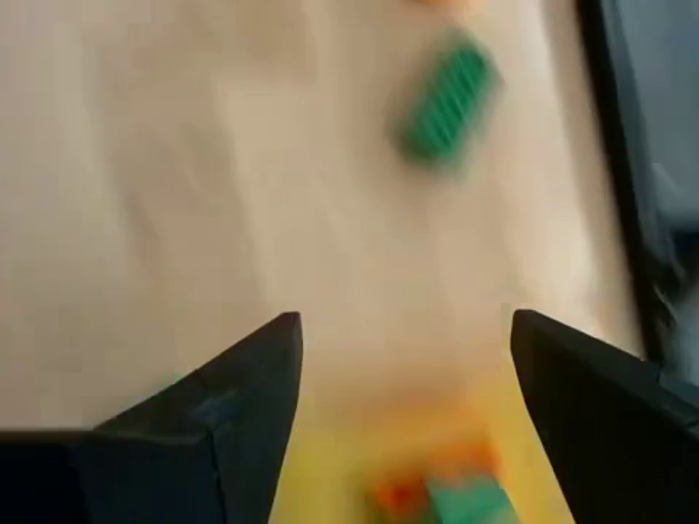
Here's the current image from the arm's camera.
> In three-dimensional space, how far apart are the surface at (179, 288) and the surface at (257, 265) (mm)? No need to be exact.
33 mm
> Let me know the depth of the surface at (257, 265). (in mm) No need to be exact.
206 mm
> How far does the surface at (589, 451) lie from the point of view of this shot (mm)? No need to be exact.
77 mm
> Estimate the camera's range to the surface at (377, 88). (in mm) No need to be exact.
236 mm
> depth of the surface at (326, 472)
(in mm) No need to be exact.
215 mm
